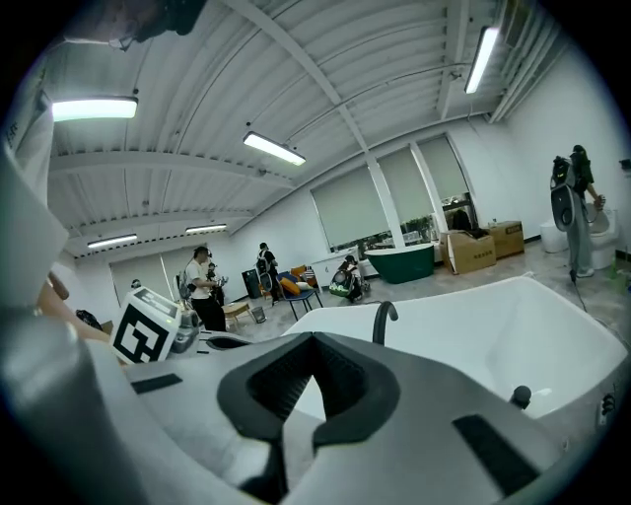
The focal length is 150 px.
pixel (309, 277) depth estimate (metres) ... 3.59
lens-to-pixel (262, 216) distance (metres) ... 4.39
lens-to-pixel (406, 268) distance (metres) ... 2.26
